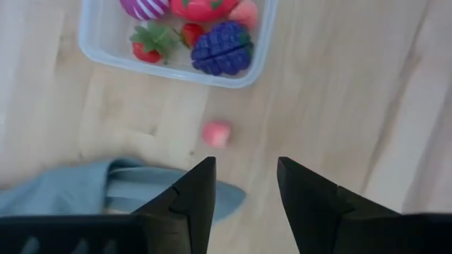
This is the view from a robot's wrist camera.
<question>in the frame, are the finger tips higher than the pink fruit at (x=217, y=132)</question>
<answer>no</answer>
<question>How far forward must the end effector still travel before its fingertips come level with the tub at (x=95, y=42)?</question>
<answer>roughly 135 mm</answer>
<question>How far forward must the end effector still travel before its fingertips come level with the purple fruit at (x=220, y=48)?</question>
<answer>roughly 118 mm</answer>
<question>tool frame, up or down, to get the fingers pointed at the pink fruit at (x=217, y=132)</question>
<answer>down</answer>
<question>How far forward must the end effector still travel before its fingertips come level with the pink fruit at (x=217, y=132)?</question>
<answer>roughly 128 mm</answer>
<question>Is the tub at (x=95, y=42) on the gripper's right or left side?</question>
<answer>left</answer>
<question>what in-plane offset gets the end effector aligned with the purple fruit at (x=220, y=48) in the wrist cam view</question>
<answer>17 mm left and 54 mm up</answer>
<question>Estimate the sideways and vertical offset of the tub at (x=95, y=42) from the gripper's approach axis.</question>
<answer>137 mm left and 59 mm up</answer>
